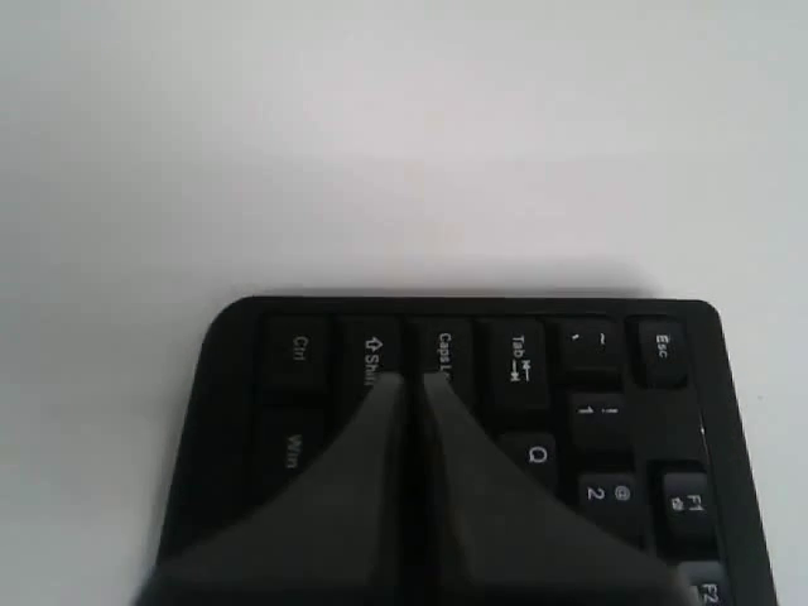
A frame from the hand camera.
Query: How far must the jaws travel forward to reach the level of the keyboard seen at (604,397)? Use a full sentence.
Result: For the fingertips to be even with the keyboard seen at (604,397), the arm must advance 36 mm.
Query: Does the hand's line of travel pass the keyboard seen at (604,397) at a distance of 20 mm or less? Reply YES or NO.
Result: NO
